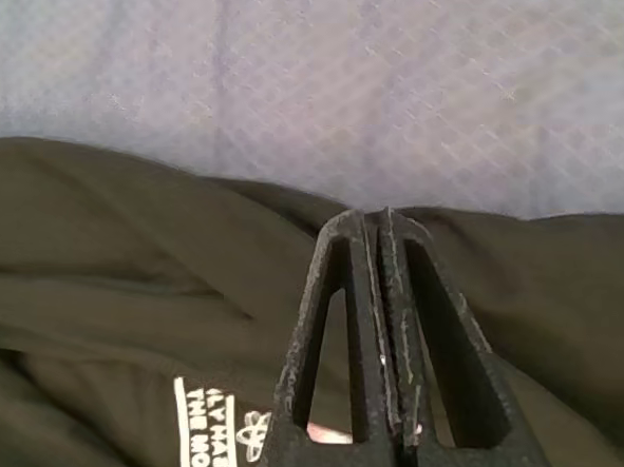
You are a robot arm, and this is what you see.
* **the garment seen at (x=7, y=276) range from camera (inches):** 12.8
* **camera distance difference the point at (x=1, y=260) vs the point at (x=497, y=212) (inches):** 3.6
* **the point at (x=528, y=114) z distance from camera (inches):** 9.4
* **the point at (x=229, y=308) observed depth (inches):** 10.8
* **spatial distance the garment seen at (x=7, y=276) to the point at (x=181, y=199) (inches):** 4.3
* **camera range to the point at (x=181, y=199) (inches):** 10.9
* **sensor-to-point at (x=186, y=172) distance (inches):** 11.1
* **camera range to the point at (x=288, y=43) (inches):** 11.0
